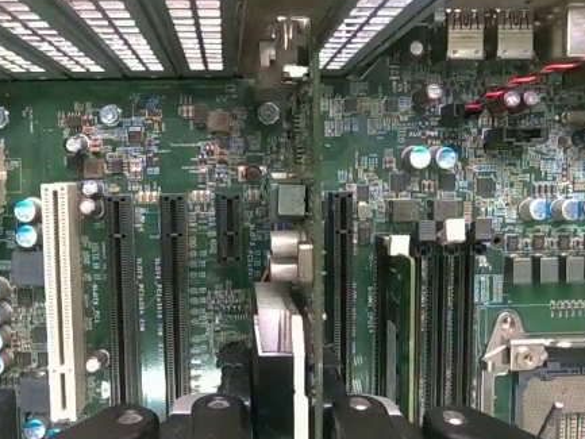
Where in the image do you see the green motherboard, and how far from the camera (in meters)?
(181,147), 0.195 meters

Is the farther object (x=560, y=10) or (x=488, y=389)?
(x=488, y=389)

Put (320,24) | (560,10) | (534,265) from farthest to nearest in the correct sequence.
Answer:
(534,265), (560,10), (320,24)

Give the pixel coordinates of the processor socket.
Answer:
(578,372)

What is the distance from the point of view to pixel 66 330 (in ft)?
0.602

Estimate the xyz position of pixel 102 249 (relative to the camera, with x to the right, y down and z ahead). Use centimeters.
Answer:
(-7.1, 1.1, 19.3)

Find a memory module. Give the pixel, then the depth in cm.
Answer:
[396, 308], 18.9 cm

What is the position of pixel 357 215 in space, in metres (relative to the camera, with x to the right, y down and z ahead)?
(0.024, -0.002, 0.205)

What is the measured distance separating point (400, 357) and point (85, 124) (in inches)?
5.73

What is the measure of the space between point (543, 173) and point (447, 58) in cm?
6.1

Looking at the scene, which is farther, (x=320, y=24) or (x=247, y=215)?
(x=247, y=215)

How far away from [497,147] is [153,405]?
0.163 meters

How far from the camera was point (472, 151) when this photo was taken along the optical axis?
208mm

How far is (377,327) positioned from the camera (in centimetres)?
20.8

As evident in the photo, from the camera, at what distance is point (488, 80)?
8.06 inches

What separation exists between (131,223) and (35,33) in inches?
3.25

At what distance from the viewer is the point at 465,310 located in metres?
0.209

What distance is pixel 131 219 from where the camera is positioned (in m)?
0.193

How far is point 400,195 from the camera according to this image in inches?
8.13

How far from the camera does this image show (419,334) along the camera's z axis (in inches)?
8.24

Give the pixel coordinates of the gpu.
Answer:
[280, 349]
